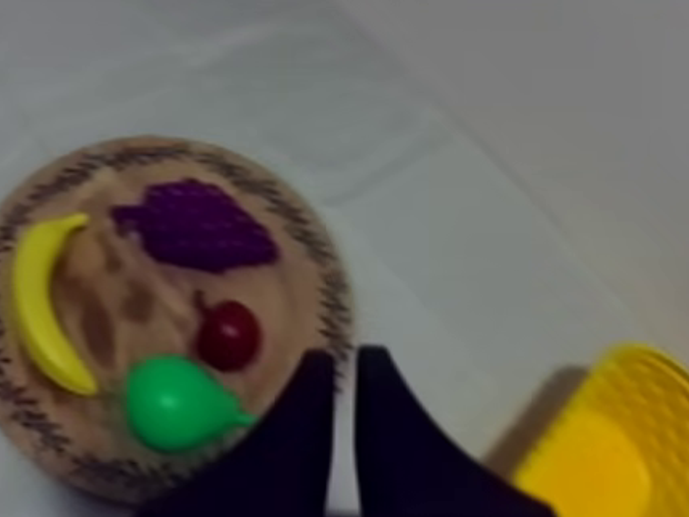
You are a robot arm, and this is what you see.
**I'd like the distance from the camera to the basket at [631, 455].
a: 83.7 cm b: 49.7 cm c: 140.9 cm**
b

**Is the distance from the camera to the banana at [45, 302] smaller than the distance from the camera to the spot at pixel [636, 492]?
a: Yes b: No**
a

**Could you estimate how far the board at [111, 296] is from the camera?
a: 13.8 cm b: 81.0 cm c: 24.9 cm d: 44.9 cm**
d

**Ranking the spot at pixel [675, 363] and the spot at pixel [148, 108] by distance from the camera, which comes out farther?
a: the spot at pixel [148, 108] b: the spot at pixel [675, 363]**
a

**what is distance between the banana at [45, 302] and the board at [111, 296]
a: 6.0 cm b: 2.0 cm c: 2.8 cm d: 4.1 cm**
a

